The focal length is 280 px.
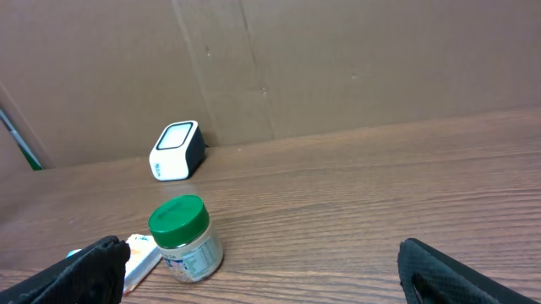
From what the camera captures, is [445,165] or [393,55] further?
[393,55]

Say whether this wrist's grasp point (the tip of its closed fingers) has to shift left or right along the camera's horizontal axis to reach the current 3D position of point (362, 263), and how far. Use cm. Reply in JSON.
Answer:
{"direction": "right", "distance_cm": 10.2}

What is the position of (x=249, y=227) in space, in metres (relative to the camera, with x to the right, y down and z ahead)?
(-0.026, 0.110, 0.392)

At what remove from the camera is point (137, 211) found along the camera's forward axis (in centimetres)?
50.4

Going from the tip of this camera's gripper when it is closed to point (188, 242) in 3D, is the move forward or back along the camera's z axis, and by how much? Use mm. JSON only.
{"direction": "forward", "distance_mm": 203}

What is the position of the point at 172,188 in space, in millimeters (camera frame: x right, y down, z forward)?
(-193, 77, 554)

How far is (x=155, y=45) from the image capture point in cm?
61.7

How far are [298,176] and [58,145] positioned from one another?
0.80 metres

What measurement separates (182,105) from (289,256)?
48.4 cm

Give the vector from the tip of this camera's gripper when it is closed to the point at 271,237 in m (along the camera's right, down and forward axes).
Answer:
(0.005, 0.081, 0.269)

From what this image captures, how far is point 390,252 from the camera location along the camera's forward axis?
301 mm

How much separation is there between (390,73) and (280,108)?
239 millimetres

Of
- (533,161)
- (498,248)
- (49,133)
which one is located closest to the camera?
(498,248)

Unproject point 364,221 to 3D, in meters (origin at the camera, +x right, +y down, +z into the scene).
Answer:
(0.124, 0.091, 0.350)

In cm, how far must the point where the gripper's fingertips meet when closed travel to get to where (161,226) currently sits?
24.0

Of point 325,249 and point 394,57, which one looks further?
point 394,57

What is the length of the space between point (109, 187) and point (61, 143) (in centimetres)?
36.1

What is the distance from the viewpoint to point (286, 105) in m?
0.62

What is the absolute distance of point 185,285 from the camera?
32.5 centimetres

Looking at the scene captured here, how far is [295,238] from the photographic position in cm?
35.3

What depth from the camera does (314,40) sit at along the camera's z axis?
544 millimetres

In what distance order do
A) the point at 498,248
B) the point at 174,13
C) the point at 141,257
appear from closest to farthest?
the point at 498,248 < the point at 141,257 < the point at 174,13

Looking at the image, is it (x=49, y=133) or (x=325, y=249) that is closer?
(x=325, y=249)

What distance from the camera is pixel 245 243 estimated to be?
1.199ft

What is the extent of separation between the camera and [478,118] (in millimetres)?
520

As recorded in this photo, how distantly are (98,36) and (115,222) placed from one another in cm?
44.4

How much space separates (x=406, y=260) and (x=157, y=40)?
66.2 centimetres
